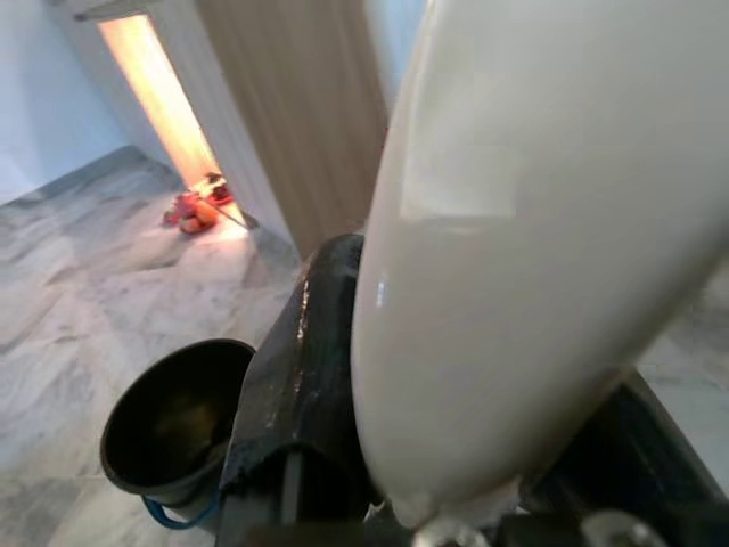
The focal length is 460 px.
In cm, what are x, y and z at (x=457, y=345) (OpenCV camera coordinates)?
(1.3, 1.1, 6.5)

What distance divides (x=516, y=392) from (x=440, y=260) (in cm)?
2.1

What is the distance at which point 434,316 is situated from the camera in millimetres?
65

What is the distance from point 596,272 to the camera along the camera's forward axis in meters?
0.057

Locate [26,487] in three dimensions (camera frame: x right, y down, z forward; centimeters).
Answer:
(-73.2, 47.3, 99.7)

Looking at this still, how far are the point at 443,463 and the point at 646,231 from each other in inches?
1.68

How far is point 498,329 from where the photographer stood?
6.2 centimetres

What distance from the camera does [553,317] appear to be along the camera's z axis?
5.9 cm

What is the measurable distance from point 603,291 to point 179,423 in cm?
92.8

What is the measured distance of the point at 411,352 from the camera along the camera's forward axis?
67mm

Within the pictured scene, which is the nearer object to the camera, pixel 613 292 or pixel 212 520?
pixel 613 292

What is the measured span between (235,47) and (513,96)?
1128mm

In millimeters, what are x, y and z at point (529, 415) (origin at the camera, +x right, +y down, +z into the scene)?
(23, 21, 65)

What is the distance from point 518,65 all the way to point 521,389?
0.042 metres

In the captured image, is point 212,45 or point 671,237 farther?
point 212,45

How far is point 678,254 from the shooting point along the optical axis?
55mm

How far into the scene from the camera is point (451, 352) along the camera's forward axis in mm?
66

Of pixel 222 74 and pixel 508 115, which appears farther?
pixel 222 74

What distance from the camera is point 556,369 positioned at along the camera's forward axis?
0.203 feet

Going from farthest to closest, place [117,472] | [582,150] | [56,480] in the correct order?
[56,480] → [117,472] → [582,150]

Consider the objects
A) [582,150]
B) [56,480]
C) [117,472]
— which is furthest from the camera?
[56,480]

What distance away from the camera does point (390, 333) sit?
0.226 feet
